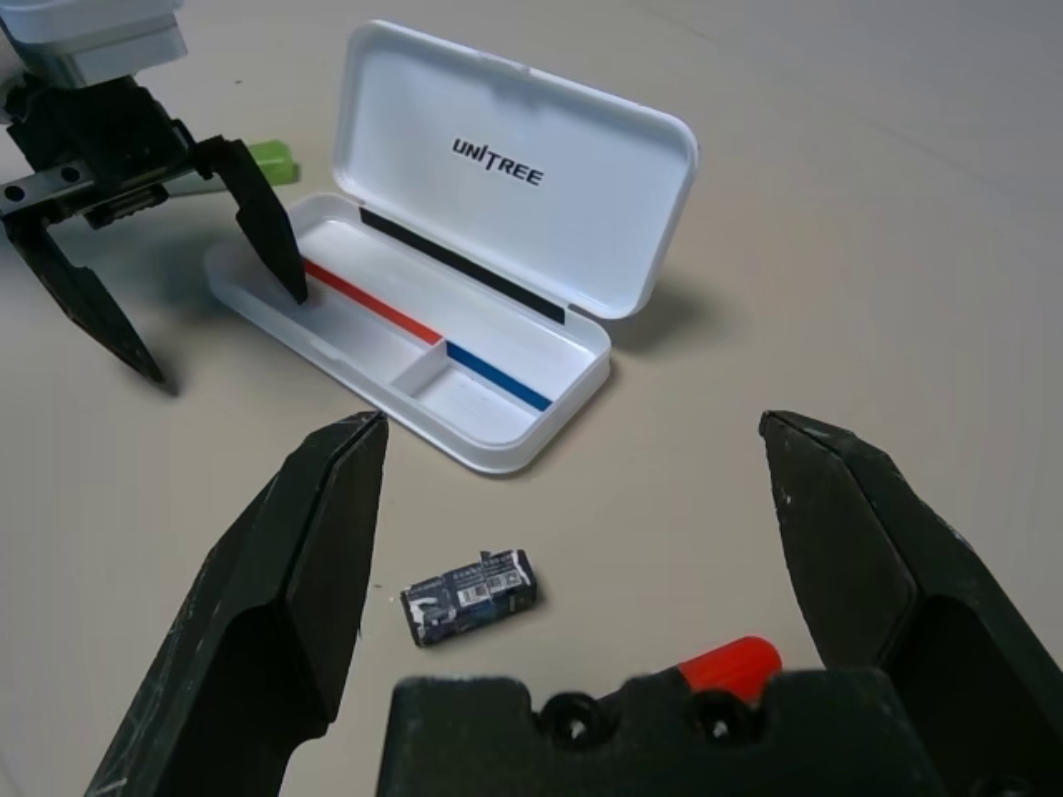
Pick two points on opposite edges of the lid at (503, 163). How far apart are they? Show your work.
Actual size ≈ 9.1 cm
Opposite edges: (471, 258), (535, 70)
Size in the image = √((535 - 471)² + (258 - 70)²) = 199 px
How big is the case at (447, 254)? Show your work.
Actual size ≈ 16.2 cm
Opposite edges: (357, 391), (563, 80)
Size in the image = √((563 - 357)² + (391 - 80)²) = 373 px
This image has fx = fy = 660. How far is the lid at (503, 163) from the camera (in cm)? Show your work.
Distance = focal length × actual size / size in the image = 660 × 9.1 / 199 = 30.2 cm
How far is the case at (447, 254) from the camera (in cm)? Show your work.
Distance = focal length × actual size / size in the image = 660 × 16.2 / 373 = 28.7 cm
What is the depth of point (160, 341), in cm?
30.6
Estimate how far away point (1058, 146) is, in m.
0.439
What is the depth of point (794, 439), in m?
0.107
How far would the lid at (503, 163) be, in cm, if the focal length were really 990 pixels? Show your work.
Distance = focal length × actual size / size in the image = 990 × 9.1 / 199 = 45.3 cm
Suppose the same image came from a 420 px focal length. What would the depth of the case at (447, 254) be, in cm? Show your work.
Distance = focal length × actual size / size in the image = 420 × 16.2 / 373 = 18.2 cm
